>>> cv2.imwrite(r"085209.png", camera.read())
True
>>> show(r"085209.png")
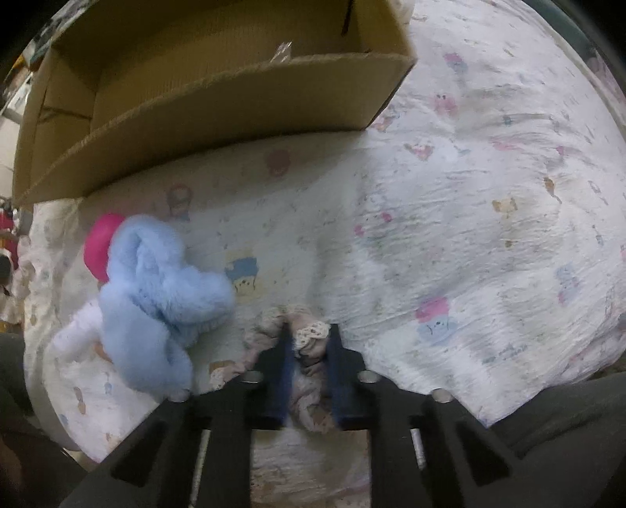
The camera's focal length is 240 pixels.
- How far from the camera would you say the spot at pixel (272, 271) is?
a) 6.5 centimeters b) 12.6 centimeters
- b
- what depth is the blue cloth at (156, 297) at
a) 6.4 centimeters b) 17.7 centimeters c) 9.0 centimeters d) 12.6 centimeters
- c
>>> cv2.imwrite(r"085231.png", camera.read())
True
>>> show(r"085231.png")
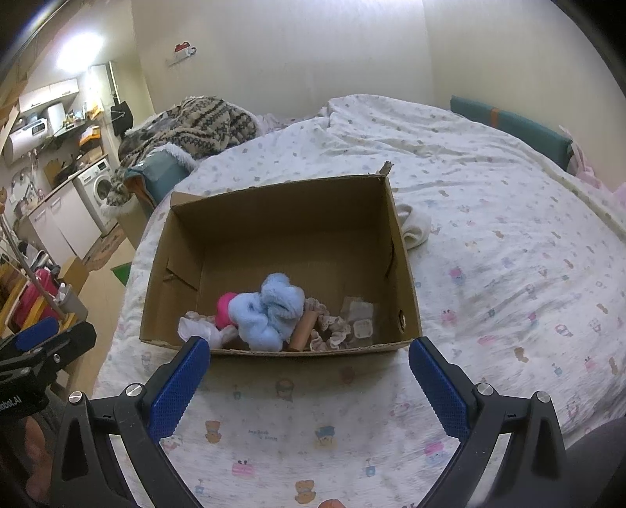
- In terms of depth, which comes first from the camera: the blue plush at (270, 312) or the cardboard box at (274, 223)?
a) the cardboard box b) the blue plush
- b
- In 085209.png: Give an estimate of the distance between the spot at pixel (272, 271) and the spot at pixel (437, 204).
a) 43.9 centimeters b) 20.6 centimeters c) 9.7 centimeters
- c
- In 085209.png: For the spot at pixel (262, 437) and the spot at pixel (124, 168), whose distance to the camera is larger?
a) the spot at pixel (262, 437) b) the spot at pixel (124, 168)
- b
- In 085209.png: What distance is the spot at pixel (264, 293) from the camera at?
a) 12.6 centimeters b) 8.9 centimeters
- a
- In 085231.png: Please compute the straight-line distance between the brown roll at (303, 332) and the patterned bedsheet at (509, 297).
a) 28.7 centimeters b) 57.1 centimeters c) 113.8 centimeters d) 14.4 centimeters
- a
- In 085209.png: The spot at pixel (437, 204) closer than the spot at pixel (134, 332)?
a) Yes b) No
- b
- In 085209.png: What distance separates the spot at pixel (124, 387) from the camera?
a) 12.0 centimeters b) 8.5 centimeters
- a
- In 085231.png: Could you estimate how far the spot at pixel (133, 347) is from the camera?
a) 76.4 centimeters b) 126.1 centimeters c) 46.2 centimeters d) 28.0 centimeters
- d
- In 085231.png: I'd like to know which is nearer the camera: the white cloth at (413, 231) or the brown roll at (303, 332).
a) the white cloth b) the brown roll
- b
